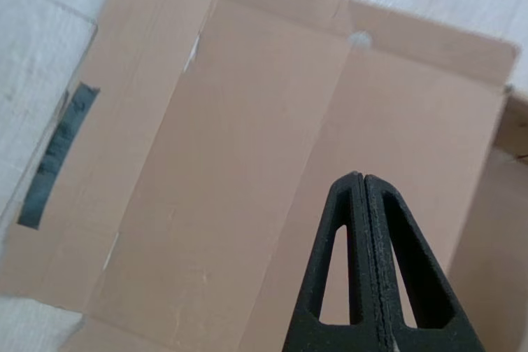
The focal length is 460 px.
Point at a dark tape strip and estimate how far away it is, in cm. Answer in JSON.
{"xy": [85, 93], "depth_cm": 43.3}
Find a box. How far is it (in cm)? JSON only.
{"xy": [268, 86], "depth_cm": 44.9}
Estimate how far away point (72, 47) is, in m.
0.44
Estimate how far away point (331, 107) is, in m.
0.45
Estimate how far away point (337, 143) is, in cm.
44.1
